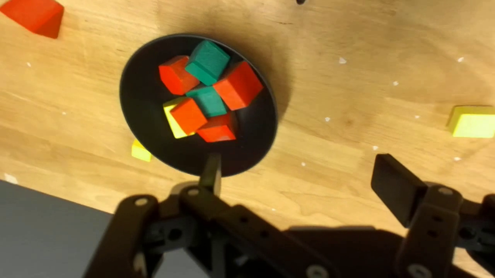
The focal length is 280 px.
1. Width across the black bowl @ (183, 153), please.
approx. 6.6 inches
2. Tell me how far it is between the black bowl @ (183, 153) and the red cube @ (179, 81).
approx. 3.8 inches
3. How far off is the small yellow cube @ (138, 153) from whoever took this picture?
approx. 16.1 inches
